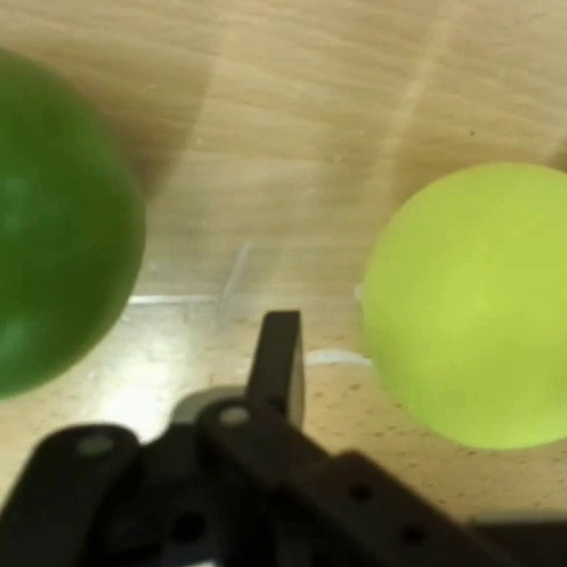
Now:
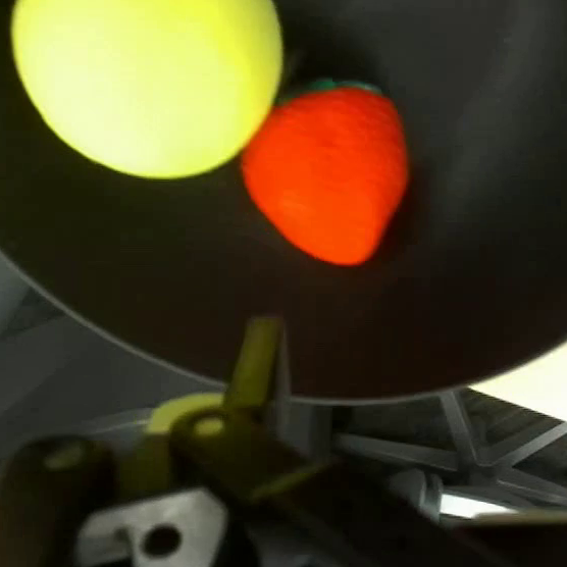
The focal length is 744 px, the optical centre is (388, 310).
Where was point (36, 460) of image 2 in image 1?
on the gripper
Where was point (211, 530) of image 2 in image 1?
moved
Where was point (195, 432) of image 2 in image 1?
on the gripper
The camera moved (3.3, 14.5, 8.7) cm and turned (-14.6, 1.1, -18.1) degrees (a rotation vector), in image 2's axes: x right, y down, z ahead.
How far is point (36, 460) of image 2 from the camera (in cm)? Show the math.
Match in image 1: it moves with the camera, so can't triangulate
Depth ≈ 10.6 cm
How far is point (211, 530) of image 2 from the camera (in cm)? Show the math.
Match in image 1: it moved, so can't triangulate
Depth ≈ 10.9 cm
